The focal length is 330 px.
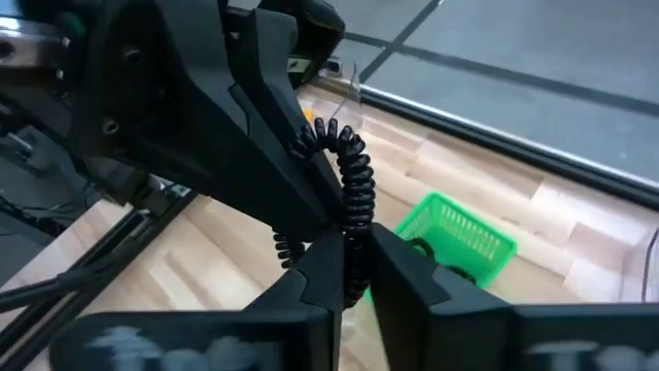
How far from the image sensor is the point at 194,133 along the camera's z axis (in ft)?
0.341

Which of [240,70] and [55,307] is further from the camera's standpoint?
[55,307]

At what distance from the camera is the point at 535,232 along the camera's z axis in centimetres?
40.9

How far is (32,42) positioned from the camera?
8.6cm

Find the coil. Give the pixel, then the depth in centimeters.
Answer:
(354, 176), 10.1 centimeters

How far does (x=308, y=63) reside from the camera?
0.599ft

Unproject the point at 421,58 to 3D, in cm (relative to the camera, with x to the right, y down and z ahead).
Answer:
(55.1, -74.2, 197.5)

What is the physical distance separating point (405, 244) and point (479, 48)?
2139mm

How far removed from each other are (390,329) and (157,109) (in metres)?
0.093

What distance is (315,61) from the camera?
0.185 m

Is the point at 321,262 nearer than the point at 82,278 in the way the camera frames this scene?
Yes

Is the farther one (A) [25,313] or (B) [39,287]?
(A) [25,313]

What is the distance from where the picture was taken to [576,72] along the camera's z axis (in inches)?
64.02

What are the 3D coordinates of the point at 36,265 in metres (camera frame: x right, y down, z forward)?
(-0.524, 0.146, 0.595)

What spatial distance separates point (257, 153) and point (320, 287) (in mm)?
47

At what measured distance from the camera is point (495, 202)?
0.445 metres

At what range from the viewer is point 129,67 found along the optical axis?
89mm

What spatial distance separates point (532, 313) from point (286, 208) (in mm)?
77
